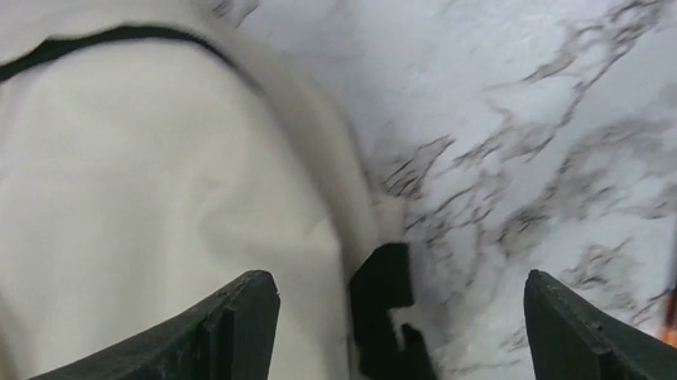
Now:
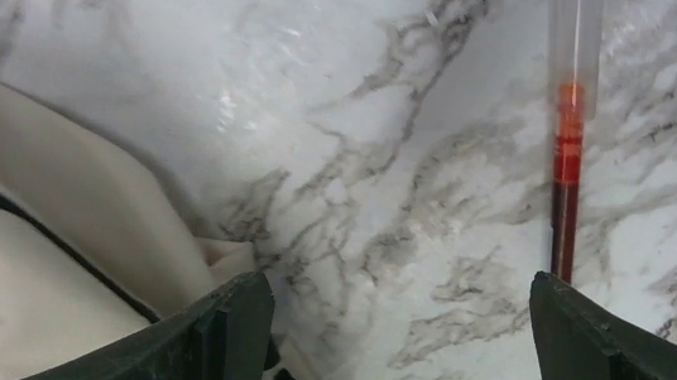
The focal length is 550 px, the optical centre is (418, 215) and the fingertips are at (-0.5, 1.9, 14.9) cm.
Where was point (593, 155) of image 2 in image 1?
out of view
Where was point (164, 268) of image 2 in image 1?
[340, 207]
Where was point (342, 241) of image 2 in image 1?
[487, 212]
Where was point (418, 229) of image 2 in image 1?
[558, 210]
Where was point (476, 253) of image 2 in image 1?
[608, 242]
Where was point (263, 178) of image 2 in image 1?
[431, 142]
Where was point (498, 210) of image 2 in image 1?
[636, 203]
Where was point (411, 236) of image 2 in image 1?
[550, 216]
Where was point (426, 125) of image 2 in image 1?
[584, 114]
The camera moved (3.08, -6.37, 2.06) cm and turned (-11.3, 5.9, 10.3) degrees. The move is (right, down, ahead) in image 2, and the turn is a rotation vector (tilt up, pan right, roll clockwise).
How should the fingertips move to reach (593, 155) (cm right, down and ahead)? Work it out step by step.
Match in image 1: out of view, so can't triangulate
Depth ~ 20.2 cm
Right of the camera = (x - centre x) * depth / focal length = (593 - 418) * 20.2 / 550 = 6.4 cm
Down from the camera = (y - centre y) * depth / focal length = (155 - 215) * 20.2 / 550 = -2.2 cm
From the fingertips = (right, down, depth) - fingertips = (6.4, -2.2, 20.2) - (-0.5, 1.9, 14.9) = (6.9, -4.1, 5.3) cm
Between the fingers? no
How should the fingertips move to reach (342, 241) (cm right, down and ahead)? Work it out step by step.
Match in image 1: (487, 212)
Lens distortion: small
With the camera's turn undone = (487, 212) rotated by (11.3, -5.9, -10.3) degrees = (419, 95)
Disparity in y = 95 - 241 = -146 px
Pixels from centre = 95 - 215 = -120 px
Depth = (focal length * move down - pixels from centre * move ahead) / disparity = (550 * (-6.37) - (-120) * 2.06) / (-146) = (-3503.5 - (-247.2)) / (-146) = -3256.3 / (-146) = 22.3 cm
Right of the camera = (x - centre x) * depth / focal length = (342 - 418) * 22.3 / 550 = -3.1 cm
Down from the camera = (y - centre y) * depth / focal length = (241 - 215) * 22.3 / 550 = 1.1 cm
From the fingertips = (right, down, depth) - fingertips = (-3.1, 1.1, 22.3) - (-0.5, 1.9, 14.9) = (-2.6, -0.8, 7.4) cm
Between the fingers? no
